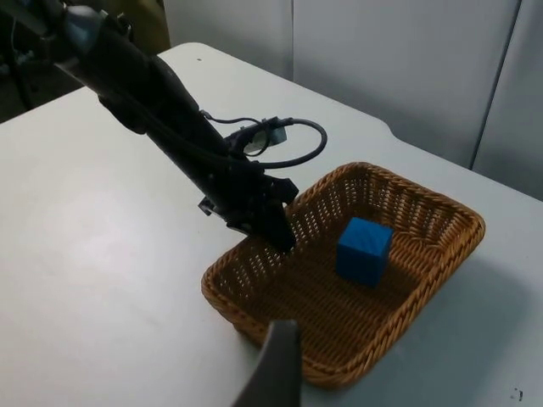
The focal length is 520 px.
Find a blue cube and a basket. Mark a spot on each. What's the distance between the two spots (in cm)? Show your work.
Blue cube: pixel (365, 242), depth ≈ 57.8 cm
Basket: pixel (351, 322), depth ≈ 56.6 cm
Gap in the image plane ≈ 8.9 cm
Depth gap = 57.8 - 56.6 = 1.2 cm
Straight-line distance = √(gap in the image plane² + depth gap²) = √(8.9² + 1.2²) = 9.0 cm
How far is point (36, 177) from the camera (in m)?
0.777
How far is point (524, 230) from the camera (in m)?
0.678
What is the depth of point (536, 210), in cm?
70.5
